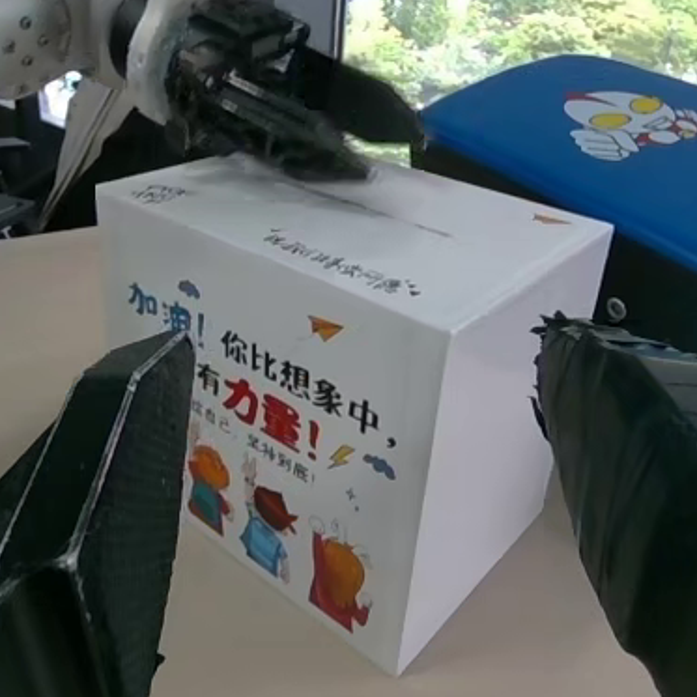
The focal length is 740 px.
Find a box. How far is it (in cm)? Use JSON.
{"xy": [369, 458], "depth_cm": 24.5}
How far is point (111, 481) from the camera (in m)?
0.069
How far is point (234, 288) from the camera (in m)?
0.265
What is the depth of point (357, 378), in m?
0.239
